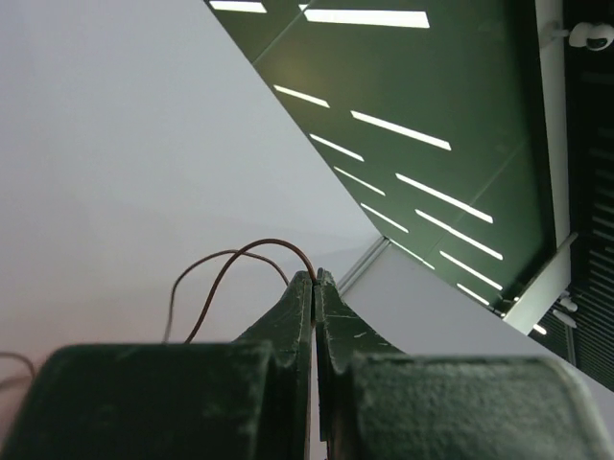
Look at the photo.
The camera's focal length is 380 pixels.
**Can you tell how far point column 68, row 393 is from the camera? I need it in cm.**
About 3.2 cm

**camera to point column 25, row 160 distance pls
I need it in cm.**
About 60.9 cm

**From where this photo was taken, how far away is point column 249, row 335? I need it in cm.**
About 8.3 cm

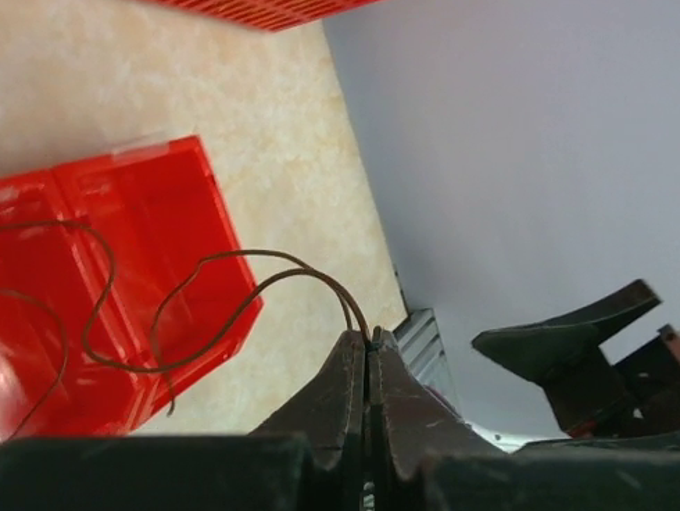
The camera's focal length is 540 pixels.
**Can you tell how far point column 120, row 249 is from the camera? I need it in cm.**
About 42.6 cm

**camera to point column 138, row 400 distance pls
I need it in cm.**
About 34.2 cm

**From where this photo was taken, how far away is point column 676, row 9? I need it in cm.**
About 57.9 cm

